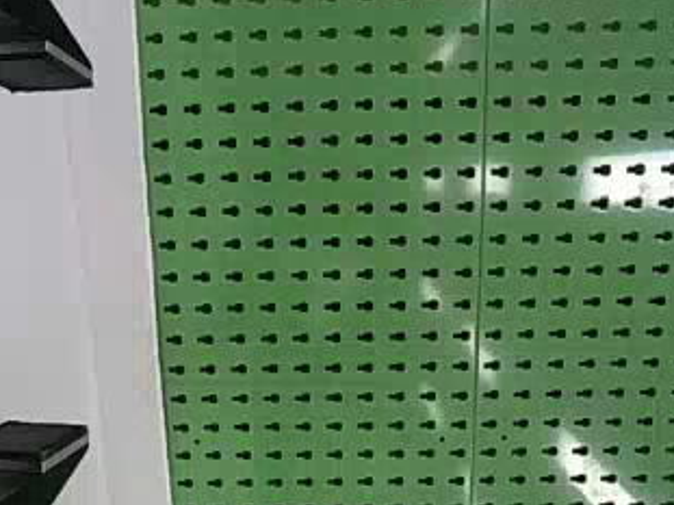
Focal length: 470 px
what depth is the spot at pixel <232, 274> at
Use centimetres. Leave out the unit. 71.6
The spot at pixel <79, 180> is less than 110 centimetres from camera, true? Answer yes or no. yes
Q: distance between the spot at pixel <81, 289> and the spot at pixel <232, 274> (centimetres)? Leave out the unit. 21.3
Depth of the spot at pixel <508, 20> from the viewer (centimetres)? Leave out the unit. 67.5
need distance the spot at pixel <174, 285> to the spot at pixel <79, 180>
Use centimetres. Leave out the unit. 20.1
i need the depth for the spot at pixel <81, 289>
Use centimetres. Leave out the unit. 62.3
